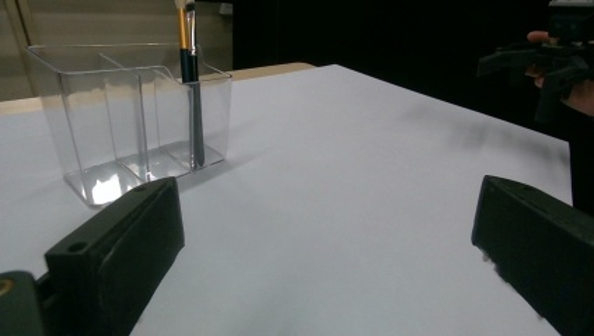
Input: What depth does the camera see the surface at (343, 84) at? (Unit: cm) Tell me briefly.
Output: The distance from the camera to the surface at (343, 84) is 61.9 cm.
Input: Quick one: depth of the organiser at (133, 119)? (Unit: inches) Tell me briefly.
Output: Looking through the camera, the organiser at (133, 119) is about 8.4 in away.
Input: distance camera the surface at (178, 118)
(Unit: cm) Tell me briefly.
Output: The distance between the lens and the surface at (178, 118) is 24.0 cm.
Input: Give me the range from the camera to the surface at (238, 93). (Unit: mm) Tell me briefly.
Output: The z-distance from the camera to the surface at (238, 93) is 480 mm.
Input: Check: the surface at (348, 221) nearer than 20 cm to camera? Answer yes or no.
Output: No.
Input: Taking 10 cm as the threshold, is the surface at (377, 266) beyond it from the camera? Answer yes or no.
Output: Yes.
